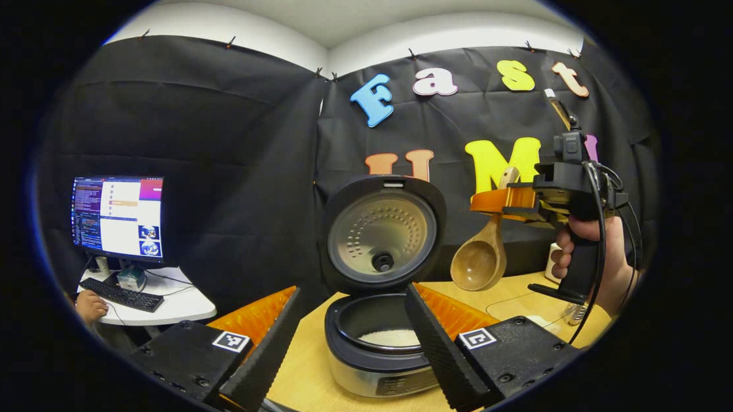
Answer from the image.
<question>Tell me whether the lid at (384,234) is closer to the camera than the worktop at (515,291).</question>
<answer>Yes</answer>
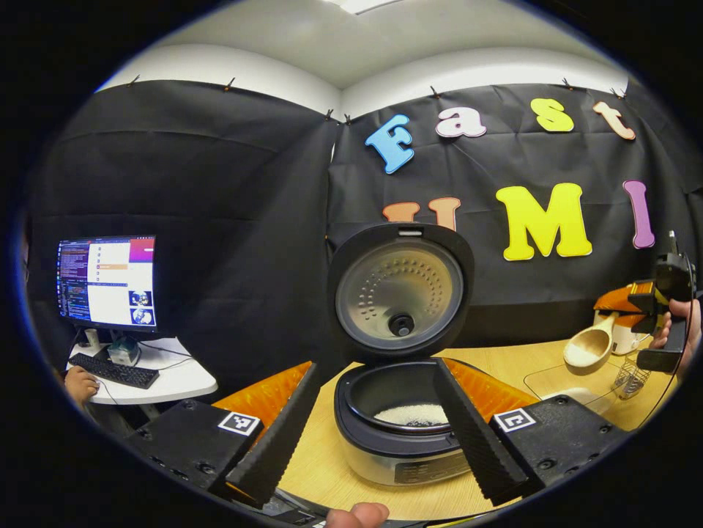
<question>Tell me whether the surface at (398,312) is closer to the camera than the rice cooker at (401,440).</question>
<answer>No</answer>
